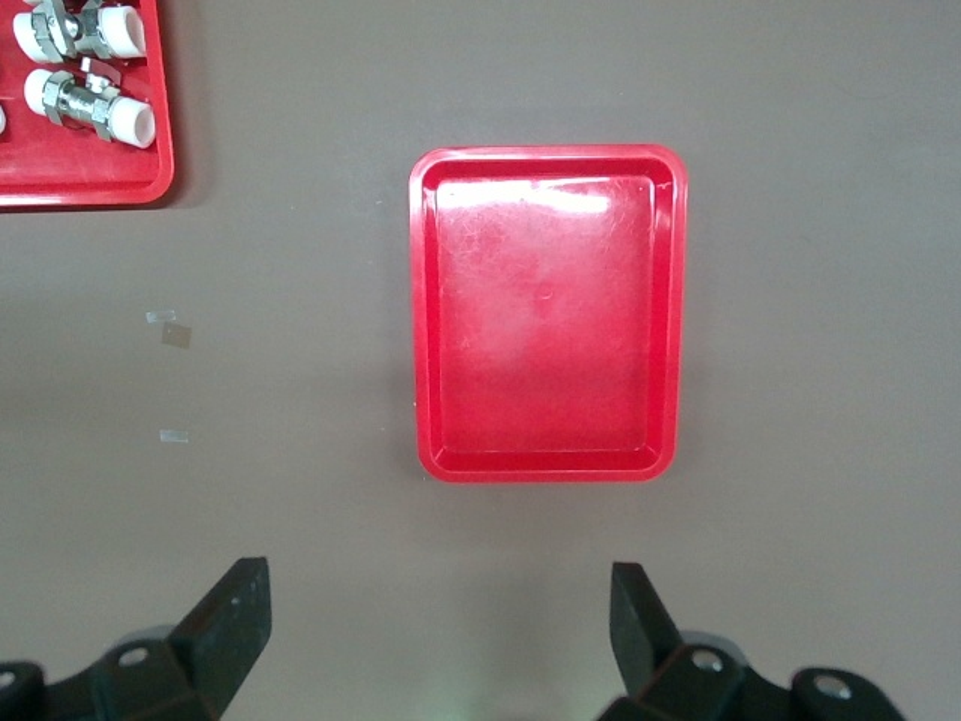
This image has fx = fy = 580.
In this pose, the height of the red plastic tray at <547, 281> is 3 cm.
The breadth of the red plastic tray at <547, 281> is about 26 cm.
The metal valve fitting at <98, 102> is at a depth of 53 cm.
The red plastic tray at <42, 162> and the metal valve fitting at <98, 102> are 11 cm apart.
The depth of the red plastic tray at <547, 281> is 59 cm.
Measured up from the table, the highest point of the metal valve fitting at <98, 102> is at 5 cm.
